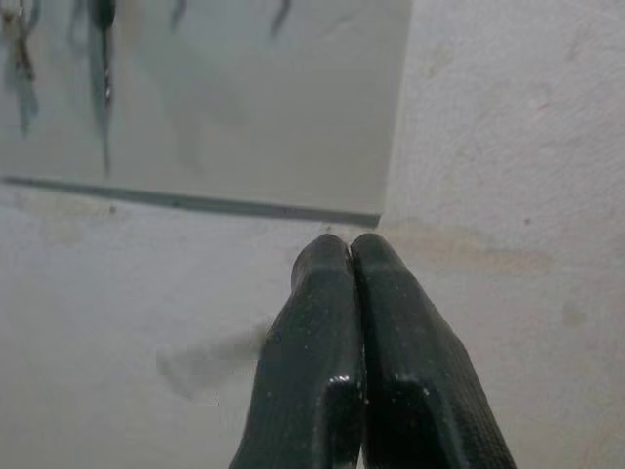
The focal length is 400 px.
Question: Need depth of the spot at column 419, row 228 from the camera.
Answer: Around 274 millimeters.

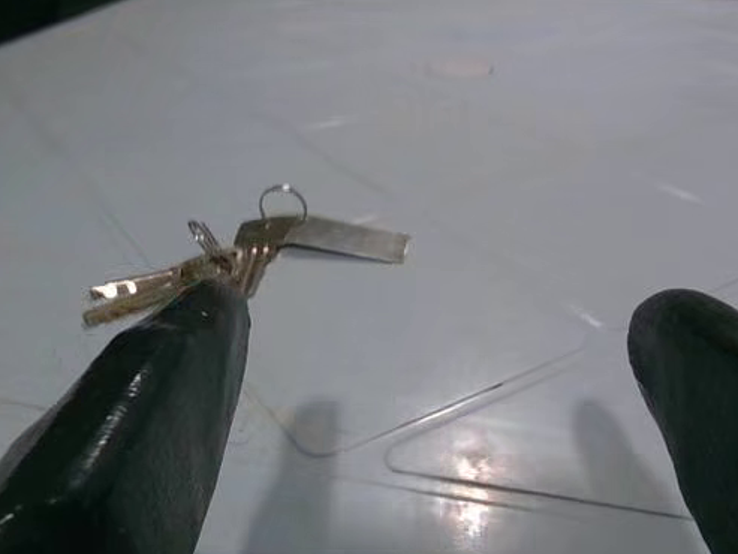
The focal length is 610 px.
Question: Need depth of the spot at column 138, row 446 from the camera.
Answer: Around 64 millimeters.

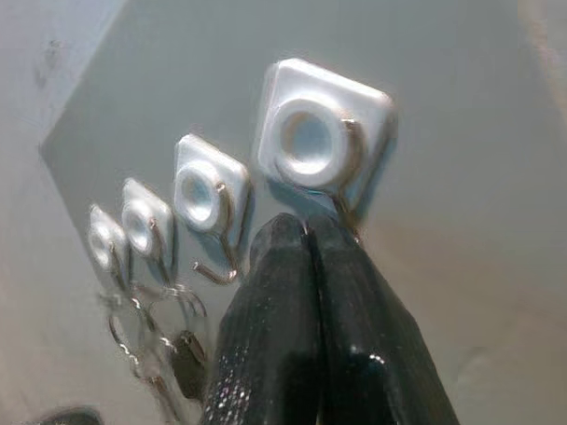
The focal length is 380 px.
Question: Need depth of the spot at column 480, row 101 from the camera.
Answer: Around 92 millimeters.

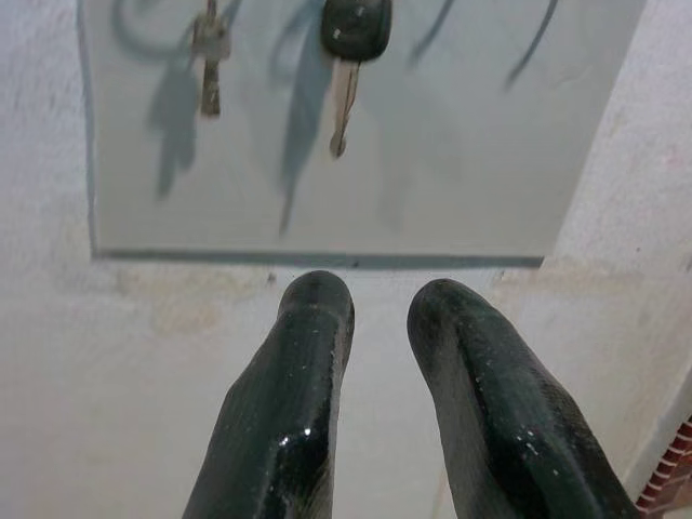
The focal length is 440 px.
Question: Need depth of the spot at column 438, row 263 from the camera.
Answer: Around 296 millimeters.

